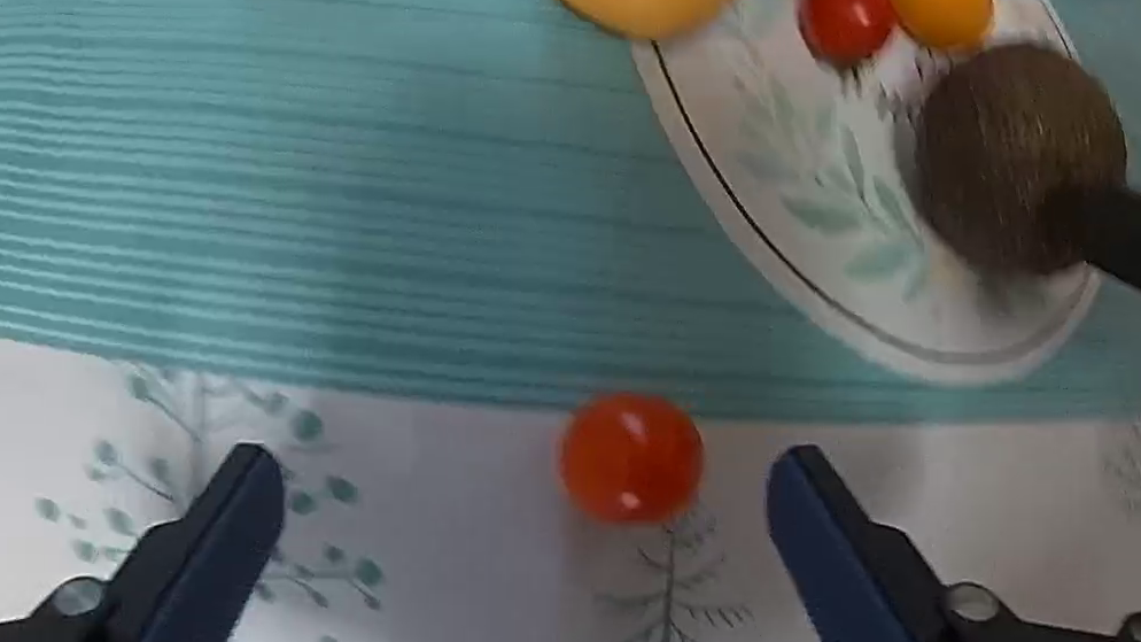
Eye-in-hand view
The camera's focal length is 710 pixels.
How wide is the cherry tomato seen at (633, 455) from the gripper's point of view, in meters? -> 0.028 meters
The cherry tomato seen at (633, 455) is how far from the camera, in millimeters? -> Around 126 millimeters.
